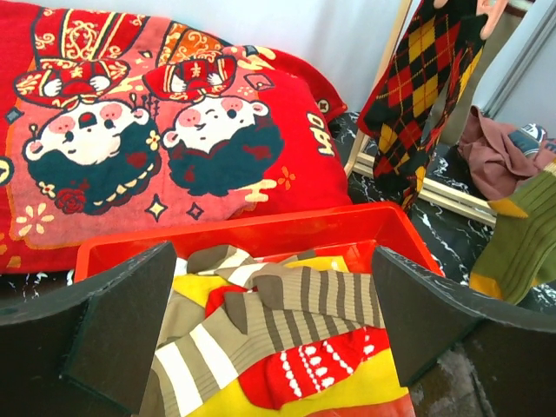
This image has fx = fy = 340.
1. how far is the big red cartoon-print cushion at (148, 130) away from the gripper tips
I estimate 366 millimetres.
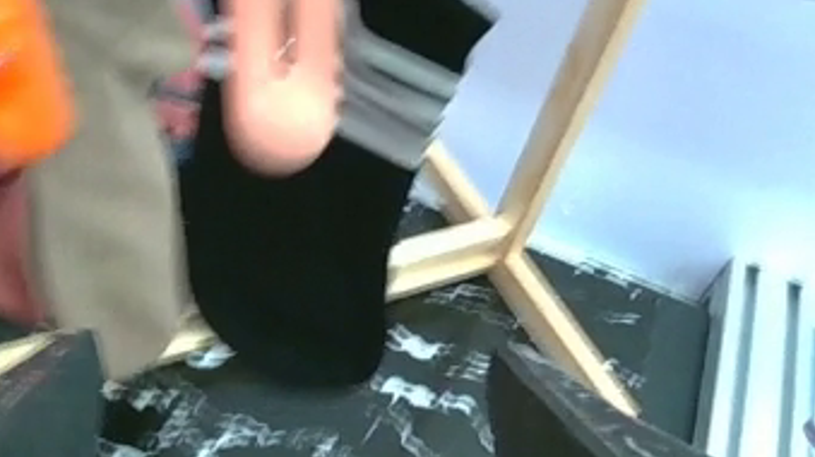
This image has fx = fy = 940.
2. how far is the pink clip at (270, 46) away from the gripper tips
I estimate 54 millimetres.
